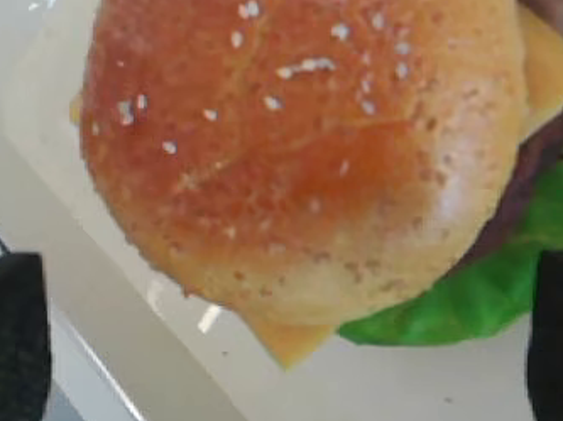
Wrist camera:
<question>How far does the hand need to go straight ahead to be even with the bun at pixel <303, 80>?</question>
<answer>0.012 meters</answer>
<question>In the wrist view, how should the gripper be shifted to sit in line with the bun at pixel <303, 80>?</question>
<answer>0.002 meters right, 0.031 meters up</answer>
